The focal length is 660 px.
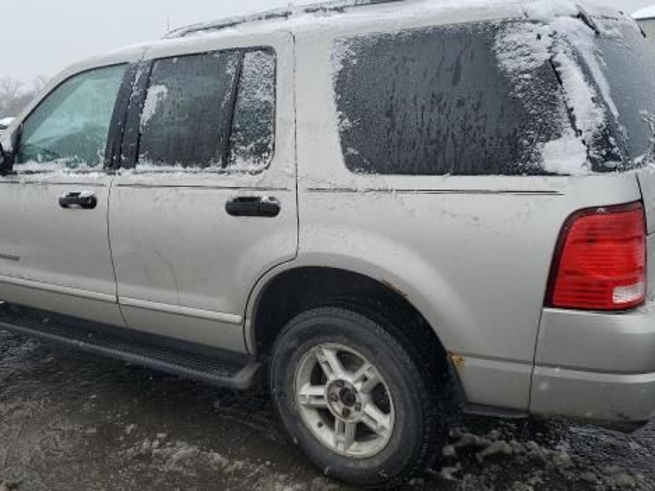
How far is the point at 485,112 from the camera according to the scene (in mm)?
2314

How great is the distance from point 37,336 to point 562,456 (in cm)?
286

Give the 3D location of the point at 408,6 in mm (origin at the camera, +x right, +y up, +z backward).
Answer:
(327, 969, -2684)

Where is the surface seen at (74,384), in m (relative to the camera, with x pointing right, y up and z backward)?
(-1.52, -0.83, -3.92)

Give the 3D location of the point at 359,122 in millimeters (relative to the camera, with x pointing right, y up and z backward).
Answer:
(124, 481, -2577)

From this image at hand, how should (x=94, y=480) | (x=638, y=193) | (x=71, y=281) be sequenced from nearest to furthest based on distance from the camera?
1. (x=638, y=193)
2. (x=94, y=480)
3. (x=71, y=281)

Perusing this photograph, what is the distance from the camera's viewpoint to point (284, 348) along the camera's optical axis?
2816 millimetres

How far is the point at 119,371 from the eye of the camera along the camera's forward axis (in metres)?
4.08

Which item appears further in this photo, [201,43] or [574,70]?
[201,43]

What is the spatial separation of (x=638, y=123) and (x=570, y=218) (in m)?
0.53

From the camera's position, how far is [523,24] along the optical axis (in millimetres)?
2286

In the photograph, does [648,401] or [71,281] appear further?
[71,281]

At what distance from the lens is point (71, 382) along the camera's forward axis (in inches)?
155

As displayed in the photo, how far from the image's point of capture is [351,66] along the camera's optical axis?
2619 mm

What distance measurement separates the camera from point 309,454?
9.45ft

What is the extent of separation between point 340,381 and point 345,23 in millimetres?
1467

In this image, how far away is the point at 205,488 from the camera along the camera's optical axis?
2838 millimetres

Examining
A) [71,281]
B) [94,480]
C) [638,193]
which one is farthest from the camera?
[71,281]

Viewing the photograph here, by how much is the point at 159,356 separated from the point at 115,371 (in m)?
0.97

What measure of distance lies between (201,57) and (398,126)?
113cm

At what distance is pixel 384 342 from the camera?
8.37 ft

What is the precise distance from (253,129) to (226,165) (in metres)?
0.20

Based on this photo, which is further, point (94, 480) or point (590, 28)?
point (94, 480)
